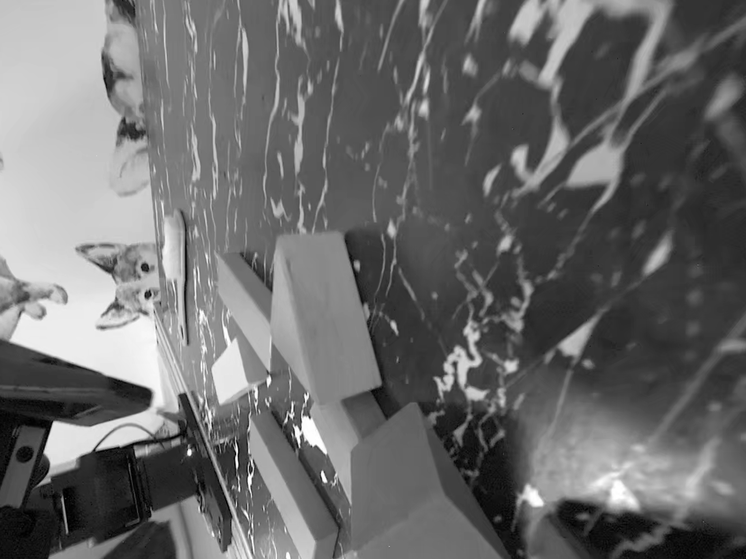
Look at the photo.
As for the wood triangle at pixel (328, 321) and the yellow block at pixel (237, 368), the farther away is the yellow block.
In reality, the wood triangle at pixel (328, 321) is 3.5 centimeters wide.
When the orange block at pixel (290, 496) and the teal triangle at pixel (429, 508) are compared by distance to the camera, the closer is the teal triangle.
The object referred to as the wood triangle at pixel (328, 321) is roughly 5.7 centimeters long.
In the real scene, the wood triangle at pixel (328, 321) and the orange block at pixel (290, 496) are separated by 11.5 centimeters, point to point.
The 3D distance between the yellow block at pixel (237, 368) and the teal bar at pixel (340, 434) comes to 12.8 centimeters.
